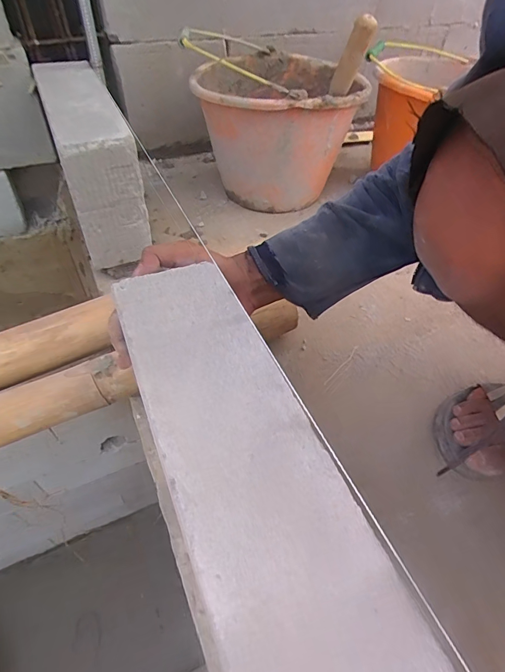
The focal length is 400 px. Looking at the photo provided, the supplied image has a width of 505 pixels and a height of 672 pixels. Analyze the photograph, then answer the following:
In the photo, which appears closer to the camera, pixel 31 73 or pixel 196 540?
pixel 196 540

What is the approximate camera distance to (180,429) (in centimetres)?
26.4

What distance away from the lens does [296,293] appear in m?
0.449

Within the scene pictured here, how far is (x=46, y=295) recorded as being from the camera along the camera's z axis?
40.99 inches

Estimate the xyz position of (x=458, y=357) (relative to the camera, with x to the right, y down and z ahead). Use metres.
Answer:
(0.300, 0.032, 0.584)

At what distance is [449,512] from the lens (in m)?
0.430

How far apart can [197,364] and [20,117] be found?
0.759 meters

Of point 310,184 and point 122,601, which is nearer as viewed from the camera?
point 310,184

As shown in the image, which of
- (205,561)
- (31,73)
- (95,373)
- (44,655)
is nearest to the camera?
(205,561)

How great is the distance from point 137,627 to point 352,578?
233.9 centimetres

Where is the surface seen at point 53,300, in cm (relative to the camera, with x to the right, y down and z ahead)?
(-52.8, -9.5, 106.4)

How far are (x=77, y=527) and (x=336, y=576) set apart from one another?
233.4cm

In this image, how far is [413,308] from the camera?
64.8 cm

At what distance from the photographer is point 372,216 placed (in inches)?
15.94

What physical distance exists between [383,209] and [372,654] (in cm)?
35.9

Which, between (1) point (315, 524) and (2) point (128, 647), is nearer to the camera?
(1) point (315, 524)

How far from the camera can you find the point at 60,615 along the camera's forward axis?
1947 mm

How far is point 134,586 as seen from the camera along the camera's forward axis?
2083mm

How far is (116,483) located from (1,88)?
1.716 meters

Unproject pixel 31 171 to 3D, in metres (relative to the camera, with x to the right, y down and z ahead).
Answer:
(-0.516, -0.384, 0.935)

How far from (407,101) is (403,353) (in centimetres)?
48.1

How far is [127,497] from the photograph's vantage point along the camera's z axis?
2.148 meters

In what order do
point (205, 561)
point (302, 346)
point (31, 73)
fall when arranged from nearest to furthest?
point (205, 561), point (302, 346), point (31, 73)
